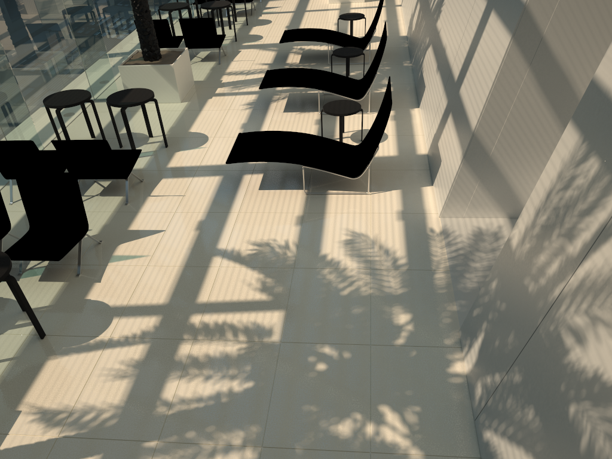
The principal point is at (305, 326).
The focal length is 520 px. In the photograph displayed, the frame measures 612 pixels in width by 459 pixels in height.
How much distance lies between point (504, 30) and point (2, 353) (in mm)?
5716

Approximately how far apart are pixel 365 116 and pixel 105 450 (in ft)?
22.3

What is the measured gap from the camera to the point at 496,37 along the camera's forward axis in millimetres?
5293

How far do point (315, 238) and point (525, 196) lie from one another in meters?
2.42

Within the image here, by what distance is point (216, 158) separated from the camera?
769 centimetres

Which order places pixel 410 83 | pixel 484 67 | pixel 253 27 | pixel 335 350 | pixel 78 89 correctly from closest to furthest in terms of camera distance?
1. pixel 335 350
2. pixel 484 67
3. pixel 78 89
4. pixel 410 83
5. pixel 253 27

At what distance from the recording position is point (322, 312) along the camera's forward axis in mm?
5062

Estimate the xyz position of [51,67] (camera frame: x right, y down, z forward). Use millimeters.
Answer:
(-4093, -4163, 8387)

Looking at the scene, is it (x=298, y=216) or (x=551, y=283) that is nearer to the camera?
(x=551, y=283)

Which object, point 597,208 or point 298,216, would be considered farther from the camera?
point 298,216

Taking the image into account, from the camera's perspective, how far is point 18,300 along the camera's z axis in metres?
5.21

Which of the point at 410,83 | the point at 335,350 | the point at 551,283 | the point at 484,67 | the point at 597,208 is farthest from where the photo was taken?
the point at 410,83

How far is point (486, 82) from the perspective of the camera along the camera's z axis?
5.35 metres

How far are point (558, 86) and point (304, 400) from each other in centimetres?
395

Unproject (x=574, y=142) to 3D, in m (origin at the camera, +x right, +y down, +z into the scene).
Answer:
(1.70, -1.17, 3.31)

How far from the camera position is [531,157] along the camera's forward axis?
5.60 m

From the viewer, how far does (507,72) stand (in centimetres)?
505

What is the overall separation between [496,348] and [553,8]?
320 cm

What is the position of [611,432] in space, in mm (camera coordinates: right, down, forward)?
(1435, 498, 2450)

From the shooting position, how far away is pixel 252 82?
1006 centimetres

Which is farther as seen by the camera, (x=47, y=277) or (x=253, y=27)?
(x=253, y=27)

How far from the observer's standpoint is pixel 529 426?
321 centimetres

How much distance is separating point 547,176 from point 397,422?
81.8 inches
